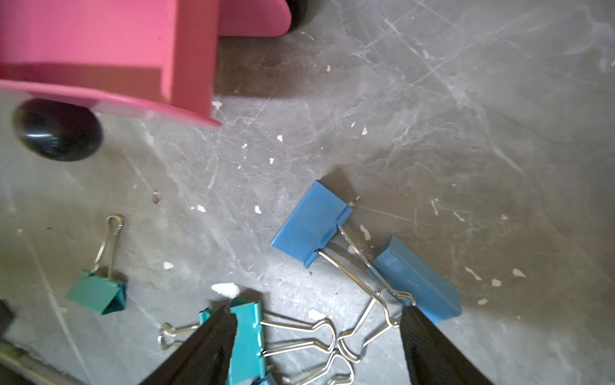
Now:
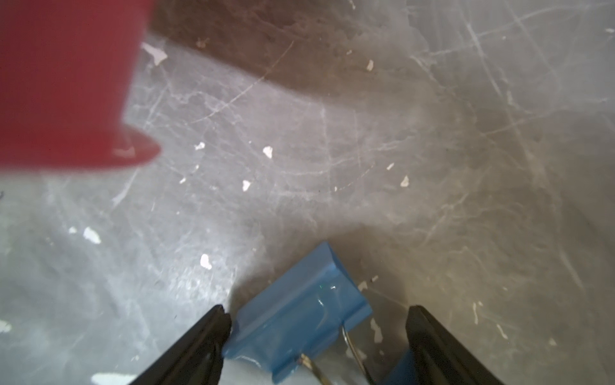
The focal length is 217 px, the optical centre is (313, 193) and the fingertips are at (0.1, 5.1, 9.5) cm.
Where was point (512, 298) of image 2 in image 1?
[461, 191]
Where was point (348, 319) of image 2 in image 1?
[339, 218]
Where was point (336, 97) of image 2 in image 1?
[312, 93]
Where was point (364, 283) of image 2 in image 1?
[351, 202]
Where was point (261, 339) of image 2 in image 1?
[287, 239]
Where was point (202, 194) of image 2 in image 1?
[250, 172]
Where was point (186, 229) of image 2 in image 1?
[245, 193]
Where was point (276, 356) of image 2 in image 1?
[303, 251]
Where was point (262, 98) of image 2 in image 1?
[271, 108]
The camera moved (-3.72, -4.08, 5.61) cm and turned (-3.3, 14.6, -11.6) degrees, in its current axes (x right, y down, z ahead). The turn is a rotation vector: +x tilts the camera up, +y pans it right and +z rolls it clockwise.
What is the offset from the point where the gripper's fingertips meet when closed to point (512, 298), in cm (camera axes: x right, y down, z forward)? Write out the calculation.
In image 1: (461, 191)
Lens distortion: small
Without the rotation = (461, 191) rotated by (3.3, -14.6, 11.6) degrees = (390, 201)
Parallax in x = 390 - 512 = -122 px
Pixels from centre = 390 - 313 = 77 px
Depth = (focal length × move right - pixels from centre × move ahead) / parallax = (217 × (-3.72) - 77 × 5.61) / (-122) = (-807.24 - 431.97) / (-122) = -1239.21 / (-122) = 10.2 cm
Right of the camera ≈ 9.4 cm
Down from the camera ≈ 4.6 cm
Offset = (right, down, depth) - fingertips = (9.4, 4.6, 10.2) - (0.1, 5.1, 9.5) = (9.3, -0.5, 0.7) cm
Between the fingers? no
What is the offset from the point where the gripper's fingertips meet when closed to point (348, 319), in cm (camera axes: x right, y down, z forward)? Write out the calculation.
In image 1: (339, 218)
Lens distortion: small
Without the rotation = (339, 218) rotated by (3.3, -14.6, 11.6) degrees = (279, 205)
Parallax in y = 205 - 319 = -114 px
Pixels from centre = 205 - 193 = 12 px
Depth = (focal length × move down - pixels from centre × move ahead) / parallax = (217 × (-4.08) - 12 × 5.61) / (-114) = (-885.36 - 67.32) / (-114) = -952.68 / (-114) = 8.4 cm
Right of the camera ≈ 1.3 cm
Down from the camera ≈ 4.5 cm
Offset = (right, down, depth) - fingertips = (1.3, 4.5, 8.4) - (0.1, 5.1, 9.5) = (1.2, -0.6, -1.1) cm
Between the fingers? maybe
